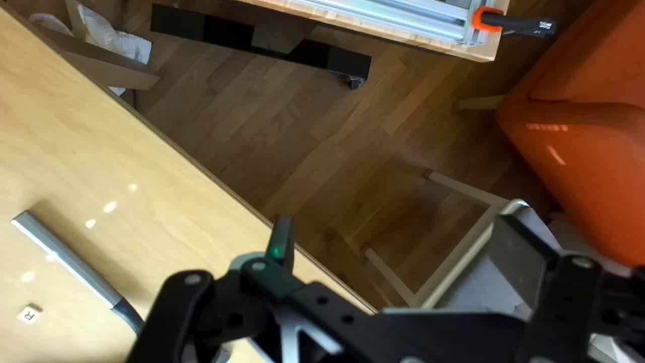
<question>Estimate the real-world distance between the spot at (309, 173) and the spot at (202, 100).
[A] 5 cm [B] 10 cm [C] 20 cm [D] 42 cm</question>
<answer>D</answer>
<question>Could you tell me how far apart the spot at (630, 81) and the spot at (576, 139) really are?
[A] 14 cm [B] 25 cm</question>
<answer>B</answer>
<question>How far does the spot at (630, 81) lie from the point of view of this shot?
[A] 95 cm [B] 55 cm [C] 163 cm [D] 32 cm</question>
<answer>A</answer>
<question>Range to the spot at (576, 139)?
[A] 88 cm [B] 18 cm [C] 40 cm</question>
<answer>A</answer>
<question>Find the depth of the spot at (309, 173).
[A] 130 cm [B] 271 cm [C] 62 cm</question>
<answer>A</answer>
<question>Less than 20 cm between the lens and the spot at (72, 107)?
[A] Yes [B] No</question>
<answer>B</answer>
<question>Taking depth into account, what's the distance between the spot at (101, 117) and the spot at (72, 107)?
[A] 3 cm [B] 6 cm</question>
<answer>A</answer>
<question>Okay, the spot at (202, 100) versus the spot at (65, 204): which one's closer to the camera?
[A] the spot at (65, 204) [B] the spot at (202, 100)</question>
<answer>A</answer>
